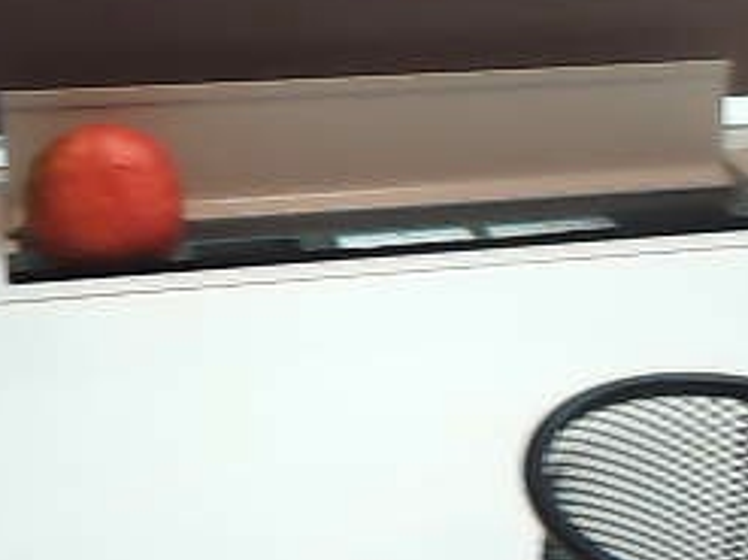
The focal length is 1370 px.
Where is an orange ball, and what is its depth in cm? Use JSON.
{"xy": [110, 189], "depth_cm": 58.8}
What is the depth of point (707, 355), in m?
0.54
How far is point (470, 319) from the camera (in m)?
0.56
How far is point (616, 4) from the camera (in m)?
0.72
